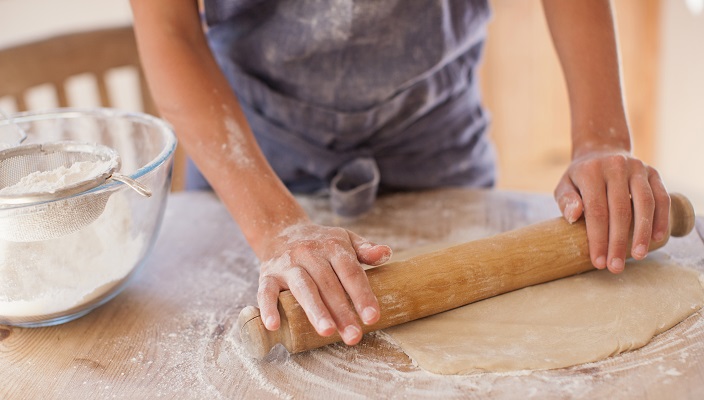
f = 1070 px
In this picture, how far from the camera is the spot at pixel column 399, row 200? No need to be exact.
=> 47 in
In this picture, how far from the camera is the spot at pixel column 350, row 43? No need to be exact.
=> 44 in
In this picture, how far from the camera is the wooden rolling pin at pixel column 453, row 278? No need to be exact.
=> 36 in
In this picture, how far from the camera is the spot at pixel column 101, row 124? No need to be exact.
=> 44 in
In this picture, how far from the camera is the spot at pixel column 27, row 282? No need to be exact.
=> 36 in
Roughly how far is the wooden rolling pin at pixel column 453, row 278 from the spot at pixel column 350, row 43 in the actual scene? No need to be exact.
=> 12 in
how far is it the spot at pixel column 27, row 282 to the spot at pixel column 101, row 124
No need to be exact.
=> 10 in
